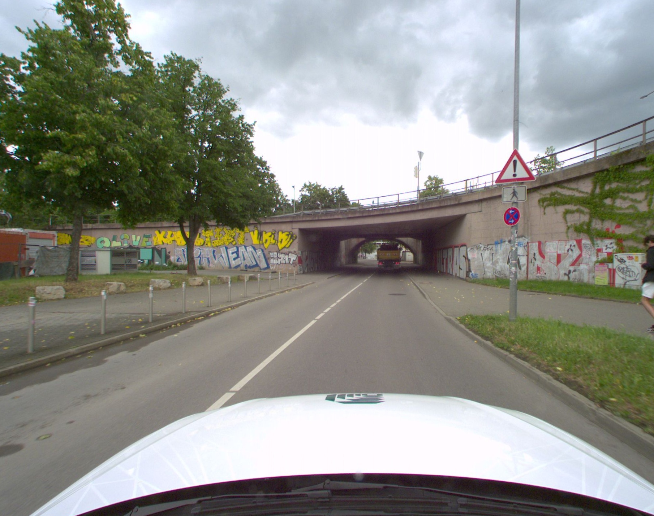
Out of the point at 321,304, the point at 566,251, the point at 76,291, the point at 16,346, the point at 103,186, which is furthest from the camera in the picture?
the point at 566,251

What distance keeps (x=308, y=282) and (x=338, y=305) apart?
12192 millimetres

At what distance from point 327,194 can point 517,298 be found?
173 ft

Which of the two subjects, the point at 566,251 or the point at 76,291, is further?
the point at 566,251

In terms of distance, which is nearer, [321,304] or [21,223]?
[321,304]

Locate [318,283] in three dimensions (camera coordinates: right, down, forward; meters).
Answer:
(-0.55, 1.78, 24.68)

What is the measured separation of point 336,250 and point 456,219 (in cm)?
3246

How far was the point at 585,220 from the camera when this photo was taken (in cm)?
1545

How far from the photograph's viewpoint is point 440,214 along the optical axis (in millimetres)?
24726

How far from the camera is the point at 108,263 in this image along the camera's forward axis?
74.4 feet

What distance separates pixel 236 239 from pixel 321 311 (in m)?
28.1

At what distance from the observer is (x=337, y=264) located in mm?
58125

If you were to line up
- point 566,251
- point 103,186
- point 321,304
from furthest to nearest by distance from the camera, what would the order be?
point 566,251 > point 103,186 > point 321,304

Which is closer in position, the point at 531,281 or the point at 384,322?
the point at 384,322

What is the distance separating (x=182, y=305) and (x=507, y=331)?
10.2m

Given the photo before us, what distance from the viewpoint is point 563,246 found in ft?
54.6

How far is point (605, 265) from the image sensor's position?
1421cm

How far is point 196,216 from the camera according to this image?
2308cm

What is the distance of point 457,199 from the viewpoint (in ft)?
75.7

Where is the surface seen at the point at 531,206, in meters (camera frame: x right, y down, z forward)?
(11.18, -2.78, 18.43)

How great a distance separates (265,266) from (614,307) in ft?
99.2

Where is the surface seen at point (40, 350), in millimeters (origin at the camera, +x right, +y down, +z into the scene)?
(-4827, 1558, 6263)

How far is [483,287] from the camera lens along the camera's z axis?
667 inches
